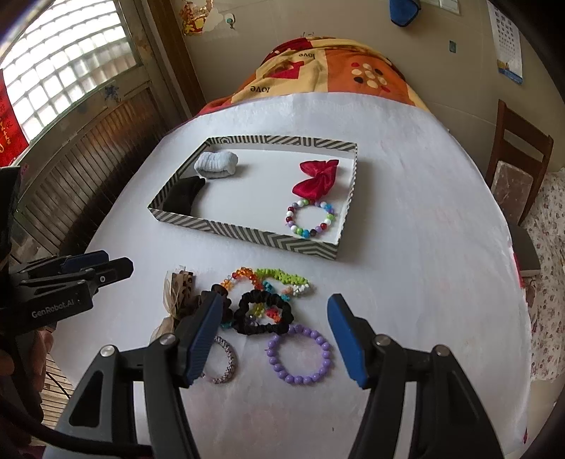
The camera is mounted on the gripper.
- how far away is point 193,138 from point 244,381
I need it in meters. Format: JSON
- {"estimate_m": 0.550}
- how far away is point 193,138 from the camera in this shot
I need it in meters. Format: JSON
- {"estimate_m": 0.501}
- Which of these two is further from the camera: point 444,179, point 361,251? Format: JSON
- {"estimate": "point 444,179"}
- Which is the closer of the two, point 457,252 or point 147,111? Format: JSON
- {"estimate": "point 457,252"}
- Tell me how far into the scene point 244,381 sits, measured from the camera. I need it in meters. Format: JSON
- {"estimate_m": 0.197}
- How far is point 395,169 from me, looking through this camera, in meters? Format: JSON
- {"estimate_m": 0.338}
- distance from point 444,179 to point 457,252, in meters? Format: JSON
- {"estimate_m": 0.168}
